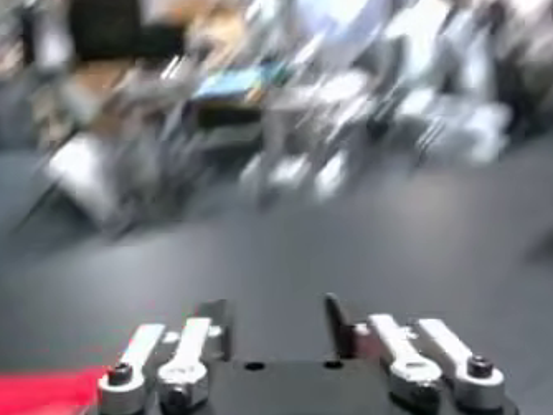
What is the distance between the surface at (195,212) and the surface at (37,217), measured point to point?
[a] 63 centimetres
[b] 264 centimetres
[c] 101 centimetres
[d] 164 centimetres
c
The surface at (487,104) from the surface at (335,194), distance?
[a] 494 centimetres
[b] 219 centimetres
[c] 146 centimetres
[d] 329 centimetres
c
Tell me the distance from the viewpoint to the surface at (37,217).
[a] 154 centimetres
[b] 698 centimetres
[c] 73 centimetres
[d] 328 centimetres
d
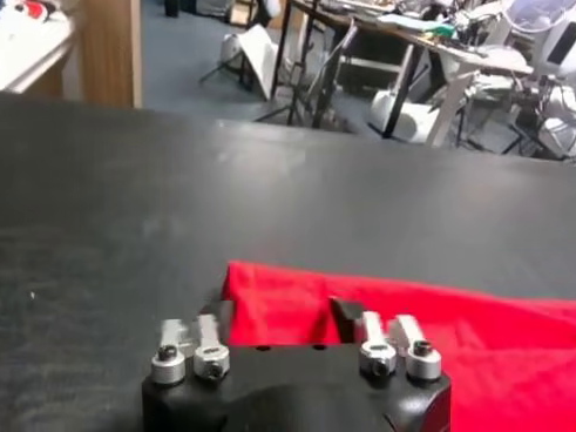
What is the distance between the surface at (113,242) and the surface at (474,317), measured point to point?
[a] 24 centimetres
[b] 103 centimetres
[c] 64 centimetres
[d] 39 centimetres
a
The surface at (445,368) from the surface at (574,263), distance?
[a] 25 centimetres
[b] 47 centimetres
a
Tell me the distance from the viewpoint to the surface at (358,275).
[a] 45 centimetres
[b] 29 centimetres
b
